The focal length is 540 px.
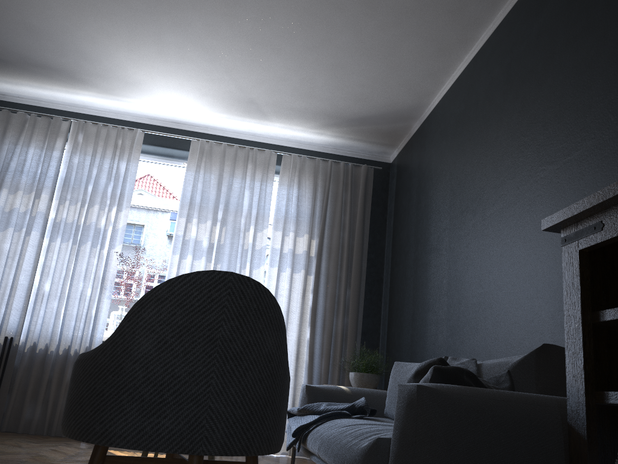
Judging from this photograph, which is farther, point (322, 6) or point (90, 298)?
point (90, 298)

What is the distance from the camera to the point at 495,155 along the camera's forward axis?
3280mm

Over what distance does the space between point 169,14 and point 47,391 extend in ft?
10.3

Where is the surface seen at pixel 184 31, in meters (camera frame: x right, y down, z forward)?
(-0.92, -1.54, 3.95)

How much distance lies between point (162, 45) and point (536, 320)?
3323 mm

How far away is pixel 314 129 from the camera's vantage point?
206 inches

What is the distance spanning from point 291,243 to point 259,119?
4.04 feet

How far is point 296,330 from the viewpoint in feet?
16.0

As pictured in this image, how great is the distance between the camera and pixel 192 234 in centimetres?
495

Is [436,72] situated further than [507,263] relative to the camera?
Yes

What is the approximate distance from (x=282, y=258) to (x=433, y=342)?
1.70m

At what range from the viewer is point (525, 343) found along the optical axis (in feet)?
8.73

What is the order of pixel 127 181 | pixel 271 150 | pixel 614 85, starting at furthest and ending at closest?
1. pixel 271 150
2. pixel 127 181
3. pixel 614 85

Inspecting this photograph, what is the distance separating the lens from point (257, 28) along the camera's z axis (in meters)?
3.85

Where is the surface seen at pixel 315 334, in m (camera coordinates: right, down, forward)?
(0.06, 0.85, 4.84)

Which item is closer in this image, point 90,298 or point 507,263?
point 507,263

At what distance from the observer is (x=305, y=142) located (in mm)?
5518

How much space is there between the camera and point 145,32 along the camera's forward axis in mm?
4017

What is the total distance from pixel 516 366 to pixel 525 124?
4.89 feet

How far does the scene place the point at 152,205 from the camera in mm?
5317

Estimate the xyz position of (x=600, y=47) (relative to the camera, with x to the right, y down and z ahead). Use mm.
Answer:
(1306, -863, 2395)

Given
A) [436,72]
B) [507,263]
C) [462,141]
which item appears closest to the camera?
[507,263]

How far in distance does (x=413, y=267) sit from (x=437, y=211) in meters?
0.60
